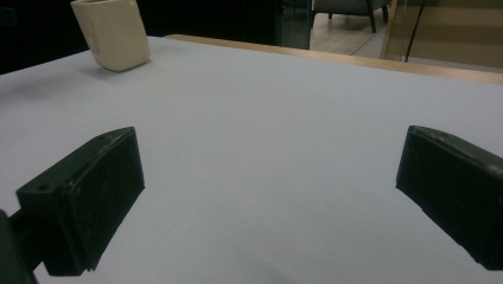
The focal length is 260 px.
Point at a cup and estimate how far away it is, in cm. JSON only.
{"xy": [109, 18], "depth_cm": 39.4}
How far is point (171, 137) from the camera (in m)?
0.27
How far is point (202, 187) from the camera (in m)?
0.21
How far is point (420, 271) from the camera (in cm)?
14.1
